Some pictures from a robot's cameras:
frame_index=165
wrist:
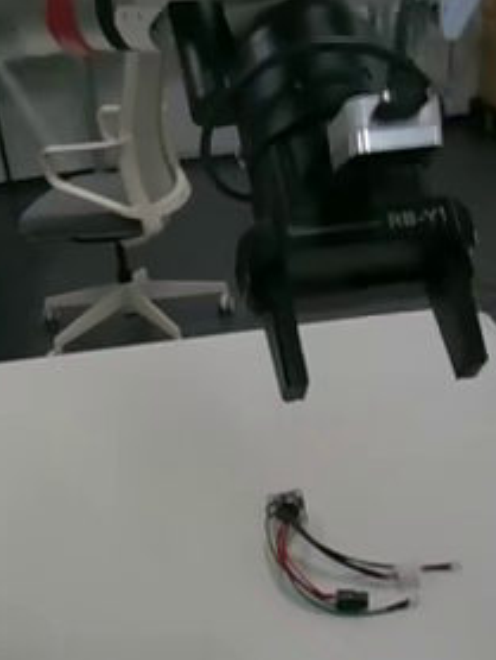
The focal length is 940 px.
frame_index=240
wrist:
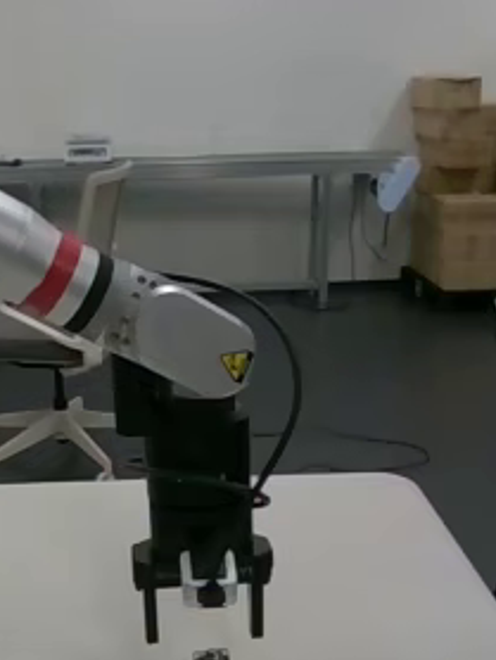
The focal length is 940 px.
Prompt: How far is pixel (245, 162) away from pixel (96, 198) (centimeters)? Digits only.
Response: 212.0

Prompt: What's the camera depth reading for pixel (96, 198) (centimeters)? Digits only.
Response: 277.3

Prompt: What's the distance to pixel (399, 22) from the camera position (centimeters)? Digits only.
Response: 488.3

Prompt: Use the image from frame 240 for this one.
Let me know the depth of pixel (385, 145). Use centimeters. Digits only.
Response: 501.1

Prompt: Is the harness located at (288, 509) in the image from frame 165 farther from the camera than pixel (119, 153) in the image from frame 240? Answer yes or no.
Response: No.

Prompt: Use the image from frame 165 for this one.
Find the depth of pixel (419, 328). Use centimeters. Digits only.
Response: 124.4

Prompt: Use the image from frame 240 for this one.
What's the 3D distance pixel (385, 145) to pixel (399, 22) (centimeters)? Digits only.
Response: 57.5

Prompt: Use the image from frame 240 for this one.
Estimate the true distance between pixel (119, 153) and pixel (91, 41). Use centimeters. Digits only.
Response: 53.0

